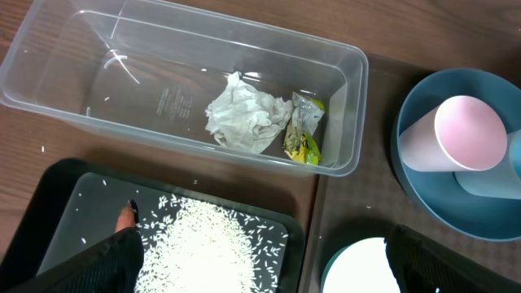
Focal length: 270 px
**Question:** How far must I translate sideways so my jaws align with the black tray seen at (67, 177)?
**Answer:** left by 21.2 cm

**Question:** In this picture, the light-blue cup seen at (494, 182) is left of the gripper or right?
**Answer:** right

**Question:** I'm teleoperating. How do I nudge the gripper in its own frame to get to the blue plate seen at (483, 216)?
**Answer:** right by 26.5 cm / down by 14.1 cm / forward by 17.4 cm

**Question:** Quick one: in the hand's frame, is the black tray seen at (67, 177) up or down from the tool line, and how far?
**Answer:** down by 8.4 cm

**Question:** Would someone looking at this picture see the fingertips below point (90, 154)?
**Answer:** yes

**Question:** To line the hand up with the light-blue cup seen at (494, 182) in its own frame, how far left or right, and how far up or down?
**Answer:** right by 24.8 cm / down by 8.5 cm

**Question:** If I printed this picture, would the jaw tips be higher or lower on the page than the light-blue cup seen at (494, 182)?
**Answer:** lower

